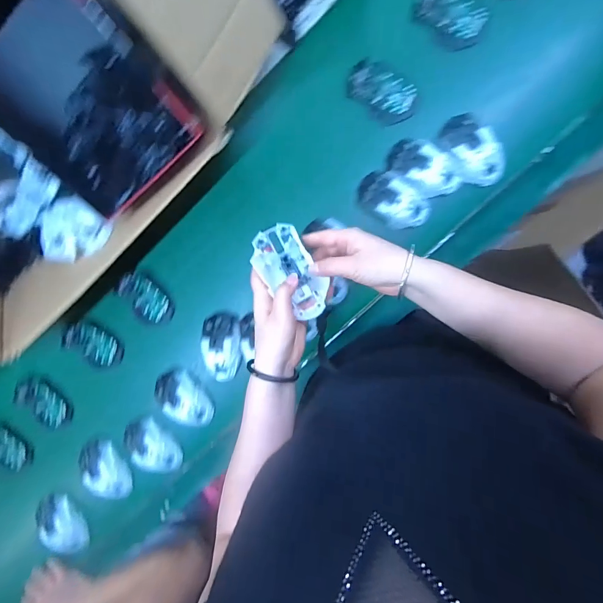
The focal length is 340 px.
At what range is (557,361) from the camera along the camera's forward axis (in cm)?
30.1

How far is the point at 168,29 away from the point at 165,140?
124 millimetres

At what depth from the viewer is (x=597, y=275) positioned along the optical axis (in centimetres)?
91.6

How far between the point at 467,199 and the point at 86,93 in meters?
0.581

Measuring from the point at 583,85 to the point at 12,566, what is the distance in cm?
180.2

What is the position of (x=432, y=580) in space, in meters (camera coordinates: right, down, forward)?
(0.063, 0.134, 0.166)

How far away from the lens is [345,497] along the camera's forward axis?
0.270 m

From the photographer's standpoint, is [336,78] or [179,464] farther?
[179,464]

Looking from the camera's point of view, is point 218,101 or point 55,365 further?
point 55,365

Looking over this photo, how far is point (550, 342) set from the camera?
1.004 ft

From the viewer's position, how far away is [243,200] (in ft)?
1.927

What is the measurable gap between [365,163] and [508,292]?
1.132ft

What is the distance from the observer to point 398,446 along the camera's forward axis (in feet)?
0.960

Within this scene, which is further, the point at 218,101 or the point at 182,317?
the point at 182,317

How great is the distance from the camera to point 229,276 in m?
0.604

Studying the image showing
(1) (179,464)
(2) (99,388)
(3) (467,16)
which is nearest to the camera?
(3) (467,16)

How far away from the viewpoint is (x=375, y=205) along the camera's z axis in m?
0.559

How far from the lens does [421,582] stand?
168 mm

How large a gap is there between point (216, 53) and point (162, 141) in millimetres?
130

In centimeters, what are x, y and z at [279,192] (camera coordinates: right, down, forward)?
(-3.7, -18.5, 58.7)

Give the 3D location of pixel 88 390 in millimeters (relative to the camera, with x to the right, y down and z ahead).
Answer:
(-498, 209, 805)

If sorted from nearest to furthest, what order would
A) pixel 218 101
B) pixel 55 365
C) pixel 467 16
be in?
pixel 218 101
pixel 467 16
pixel 55 365

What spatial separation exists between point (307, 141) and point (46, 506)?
0.856 meters
